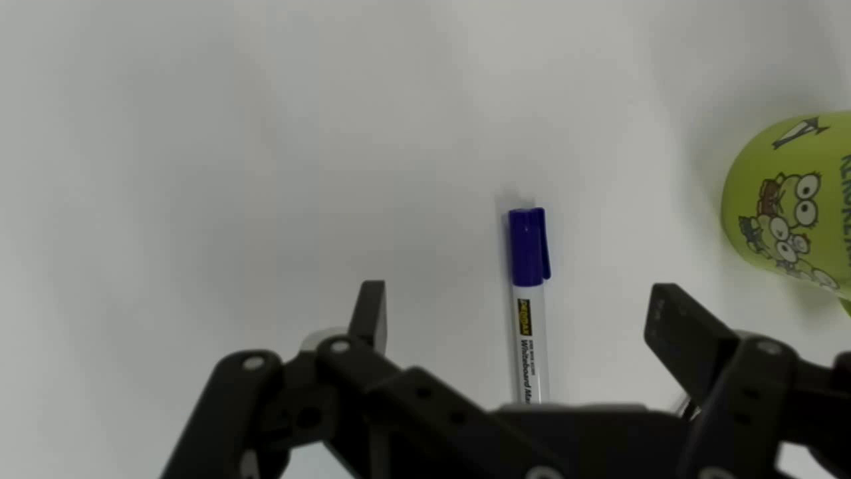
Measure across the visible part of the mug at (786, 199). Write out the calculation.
Real size ≈ 7.5 cm
Opposite edges: (786, 120), (786, 275)
Apparent size = 275 - 120 = 155 px
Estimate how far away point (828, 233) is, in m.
0.191
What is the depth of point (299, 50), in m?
0.228
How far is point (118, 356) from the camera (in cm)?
25.0
